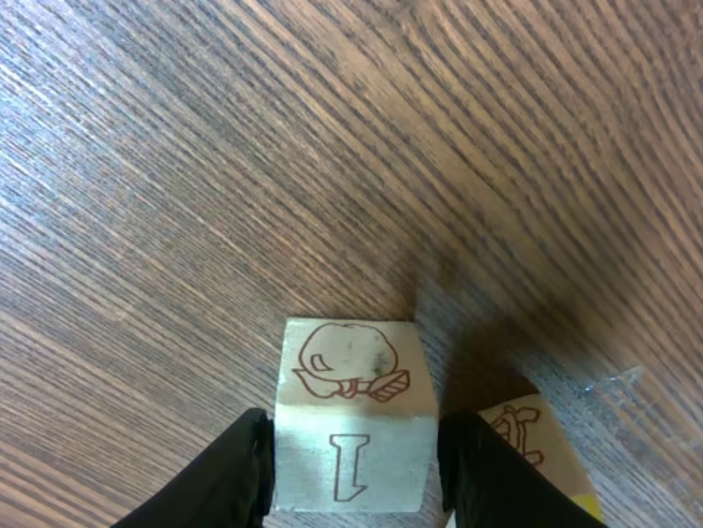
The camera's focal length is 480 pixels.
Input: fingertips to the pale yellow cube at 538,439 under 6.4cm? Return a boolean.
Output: True
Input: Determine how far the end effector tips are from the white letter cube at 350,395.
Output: The fingertips are 0.9cm from the white letter cube at 350,395.
